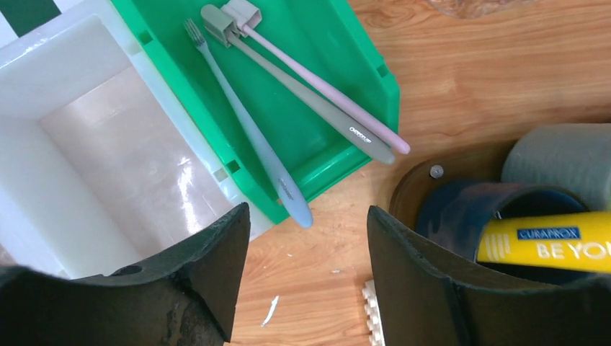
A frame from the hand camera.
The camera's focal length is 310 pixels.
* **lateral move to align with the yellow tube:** 6.1 inches to the right.
